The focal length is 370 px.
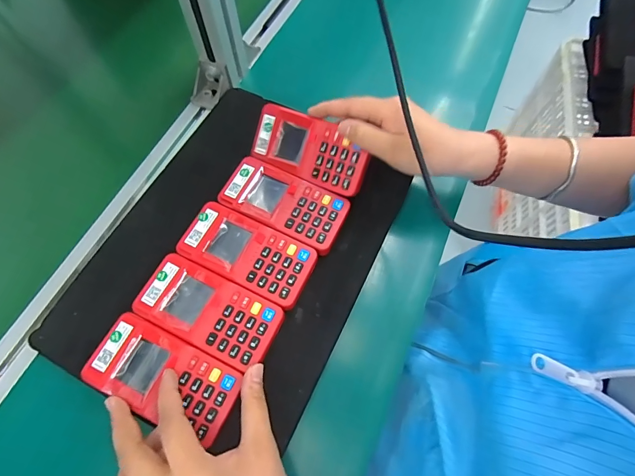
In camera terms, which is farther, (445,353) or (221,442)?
(445,353)

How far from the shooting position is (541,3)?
160.2cm

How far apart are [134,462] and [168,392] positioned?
4.5cm

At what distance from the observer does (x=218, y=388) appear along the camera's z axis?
291 millimetres

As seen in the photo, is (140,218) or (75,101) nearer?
(140,218)

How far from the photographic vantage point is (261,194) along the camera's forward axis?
359 mm

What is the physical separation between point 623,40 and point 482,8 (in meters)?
0.290

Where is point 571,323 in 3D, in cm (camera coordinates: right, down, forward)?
(14.5, 4.9, 21.1)

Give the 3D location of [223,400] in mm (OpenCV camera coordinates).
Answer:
(-75, 128, 287)

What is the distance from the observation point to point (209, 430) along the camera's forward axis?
0.278 metres

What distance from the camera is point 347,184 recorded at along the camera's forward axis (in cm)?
35.5

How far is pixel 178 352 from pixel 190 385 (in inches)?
1.13

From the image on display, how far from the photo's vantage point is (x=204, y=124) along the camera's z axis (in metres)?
0.417

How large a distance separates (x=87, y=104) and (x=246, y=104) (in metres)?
0.462

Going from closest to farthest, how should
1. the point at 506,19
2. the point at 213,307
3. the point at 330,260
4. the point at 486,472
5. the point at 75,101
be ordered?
the point at 486,472 < the point at 213,307 < the point at 330,260 < the point at 75,101 < the point at 506,19

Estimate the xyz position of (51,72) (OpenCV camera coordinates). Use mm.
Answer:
(-478, -296, 647)

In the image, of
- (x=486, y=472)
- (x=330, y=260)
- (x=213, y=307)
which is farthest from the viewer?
(x=330, y=260)

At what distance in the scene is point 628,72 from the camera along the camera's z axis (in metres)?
0.695

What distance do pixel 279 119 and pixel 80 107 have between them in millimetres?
562

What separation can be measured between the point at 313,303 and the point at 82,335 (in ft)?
0.691

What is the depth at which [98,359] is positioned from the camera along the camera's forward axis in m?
0.292

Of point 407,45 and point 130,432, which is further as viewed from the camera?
point 407,45

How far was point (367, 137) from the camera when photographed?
1.063 ft
